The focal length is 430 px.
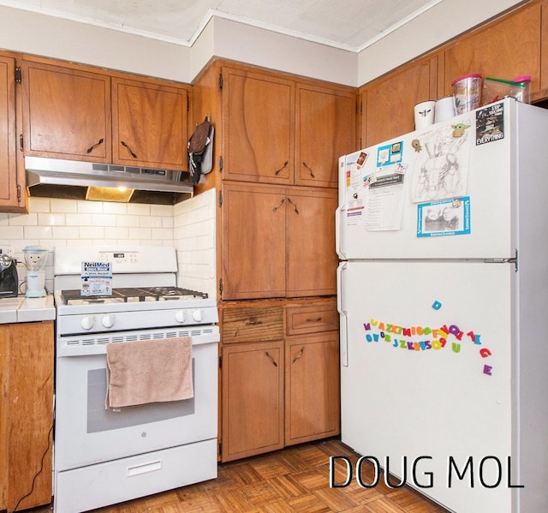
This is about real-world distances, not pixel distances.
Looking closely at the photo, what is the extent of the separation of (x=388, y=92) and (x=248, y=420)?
6.70 feet

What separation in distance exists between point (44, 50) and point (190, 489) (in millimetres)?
2398

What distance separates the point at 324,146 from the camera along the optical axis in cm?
261

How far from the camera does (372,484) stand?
218 centimetres

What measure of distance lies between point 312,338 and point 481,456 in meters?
1.09

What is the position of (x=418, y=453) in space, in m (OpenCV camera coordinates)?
(0.67, 0.92, 1.99)

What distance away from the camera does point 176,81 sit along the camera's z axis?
2602 millimetres

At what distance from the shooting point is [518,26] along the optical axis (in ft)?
5.95

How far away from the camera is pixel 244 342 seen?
2.36 m

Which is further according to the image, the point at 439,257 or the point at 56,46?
the point at 56,46

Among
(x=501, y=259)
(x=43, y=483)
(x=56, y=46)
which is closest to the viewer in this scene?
(x=501, y=259)

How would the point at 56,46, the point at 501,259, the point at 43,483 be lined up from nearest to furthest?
the point at 501,259 < the point at 43,483 < the point at 56,46

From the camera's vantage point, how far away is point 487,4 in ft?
6.31

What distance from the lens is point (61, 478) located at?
74.2 inches

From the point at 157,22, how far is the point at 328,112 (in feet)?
3.58

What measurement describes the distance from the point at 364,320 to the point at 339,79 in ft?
4.87

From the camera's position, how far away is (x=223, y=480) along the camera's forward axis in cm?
222

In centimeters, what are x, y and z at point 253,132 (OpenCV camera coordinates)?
(-11, -70, 240)

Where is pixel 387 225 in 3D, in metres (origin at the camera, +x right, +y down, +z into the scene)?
(0.56, -0.15, 2.11)

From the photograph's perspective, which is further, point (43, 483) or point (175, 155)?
point (175, 155)

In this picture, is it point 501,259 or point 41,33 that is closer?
point 501,259

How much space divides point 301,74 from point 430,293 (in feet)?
4.86

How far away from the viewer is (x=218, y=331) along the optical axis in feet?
7.39
